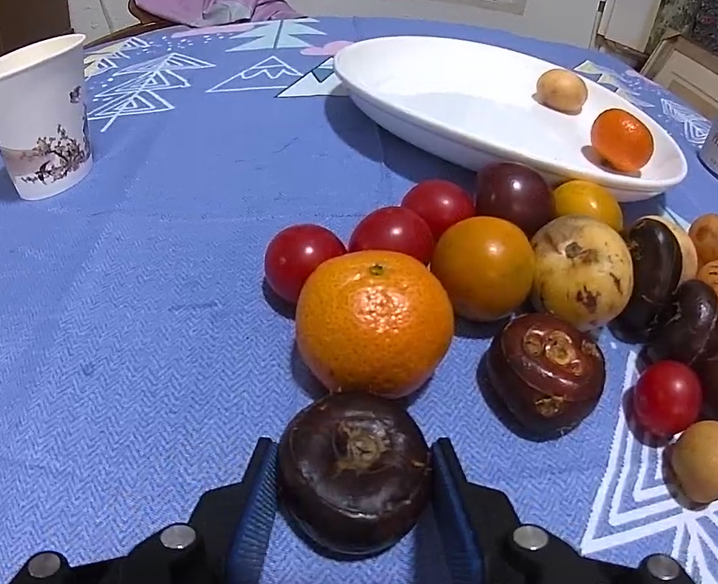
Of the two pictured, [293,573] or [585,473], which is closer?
[293,573]

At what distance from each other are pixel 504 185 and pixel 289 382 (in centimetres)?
11.7

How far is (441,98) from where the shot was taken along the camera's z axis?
0.321 meters

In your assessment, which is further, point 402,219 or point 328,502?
point 402,219

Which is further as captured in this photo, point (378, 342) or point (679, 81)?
point (679, 81)

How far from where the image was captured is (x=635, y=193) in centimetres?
20.8

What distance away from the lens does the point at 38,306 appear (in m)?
0.155

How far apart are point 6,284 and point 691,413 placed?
284 millimetres

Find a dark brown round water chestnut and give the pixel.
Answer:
[354, 472]

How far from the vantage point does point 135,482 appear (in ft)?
0.369

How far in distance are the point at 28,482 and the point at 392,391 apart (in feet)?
0.387

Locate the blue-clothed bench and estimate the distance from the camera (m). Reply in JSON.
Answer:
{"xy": [27, 333], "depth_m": 0.144}

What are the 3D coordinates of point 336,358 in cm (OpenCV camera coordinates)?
(-0.6, 1.8, 12.2)

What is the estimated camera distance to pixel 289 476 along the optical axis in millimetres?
99

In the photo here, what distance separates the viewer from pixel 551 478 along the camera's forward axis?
4.93 inches

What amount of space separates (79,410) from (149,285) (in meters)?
0.060

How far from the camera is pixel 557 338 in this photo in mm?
140

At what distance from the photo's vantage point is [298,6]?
1.164m

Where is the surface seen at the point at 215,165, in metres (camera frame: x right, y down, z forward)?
(-0.079, -0.071, 0.238)
